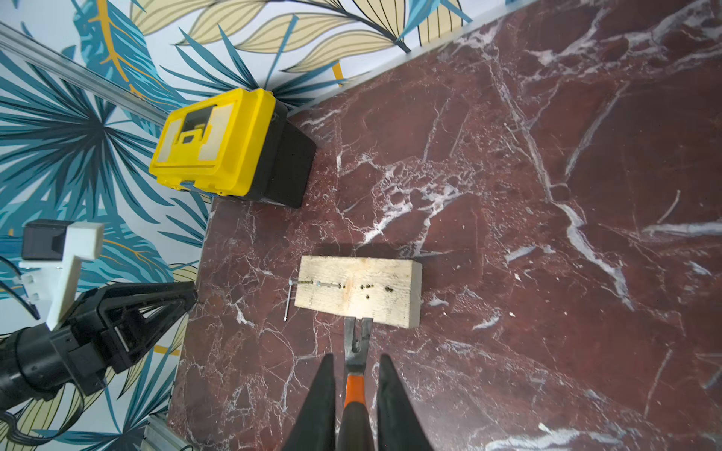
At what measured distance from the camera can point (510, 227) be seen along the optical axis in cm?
31.2

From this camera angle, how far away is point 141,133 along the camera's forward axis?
0.689 meters

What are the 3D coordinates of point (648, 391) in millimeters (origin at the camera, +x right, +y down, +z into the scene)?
(259, 139, 223)

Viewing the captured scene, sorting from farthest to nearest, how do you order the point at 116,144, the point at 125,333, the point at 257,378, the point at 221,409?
1. the point at 116,144
2. the point at 221,409
3. the point at 257,378
4. the point at 125,333

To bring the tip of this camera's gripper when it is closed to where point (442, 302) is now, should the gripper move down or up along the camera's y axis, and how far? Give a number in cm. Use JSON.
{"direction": "down", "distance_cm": 4.8}

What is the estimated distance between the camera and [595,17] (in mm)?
316

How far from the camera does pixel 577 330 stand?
25.7 cm

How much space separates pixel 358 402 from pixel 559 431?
30.2 cm

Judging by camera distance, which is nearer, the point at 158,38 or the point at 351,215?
the point at 351,215

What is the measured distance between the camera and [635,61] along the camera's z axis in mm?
284

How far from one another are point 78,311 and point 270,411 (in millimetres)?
330

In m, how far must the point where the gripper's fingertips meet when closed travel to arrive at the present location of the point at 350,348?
0.006

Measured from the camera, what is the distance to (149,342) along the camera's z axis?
0.266 m

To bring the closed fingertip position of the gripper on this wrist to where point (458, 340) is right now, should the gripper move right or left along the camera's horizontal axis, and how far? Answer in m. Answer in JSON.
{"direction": "right", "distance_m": 0.128}

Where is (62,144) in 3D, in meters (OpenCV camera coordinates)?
(-0.652, -0.160, 0.565)

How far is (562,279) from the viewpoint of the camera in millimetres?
273

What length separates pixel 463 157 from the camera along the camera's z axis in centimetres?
36.6

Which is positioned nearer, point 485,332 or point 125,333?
point 125,333

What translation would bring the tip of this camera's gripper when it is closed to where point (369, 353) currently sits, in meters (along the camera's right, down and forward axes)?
(0.021, 0.129, 0.276)

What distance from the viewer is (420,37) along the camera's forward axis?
0.469 metres

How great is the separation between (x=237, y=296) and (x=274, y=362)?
0.182 metres

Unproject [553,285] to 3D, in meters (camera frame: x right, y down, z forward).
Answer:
(0.217, 0.065, 0.276)

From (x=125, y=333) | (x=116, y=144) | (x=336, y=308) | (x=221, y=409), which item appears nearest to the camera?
(x=125, y=333)

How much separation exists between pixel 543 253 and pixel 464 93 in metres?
0.245

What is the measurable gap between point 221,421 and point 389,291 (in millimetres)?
455

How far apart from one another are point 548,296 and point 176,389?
79.3 centimetres

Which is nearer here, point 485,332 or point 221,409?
point 485,332
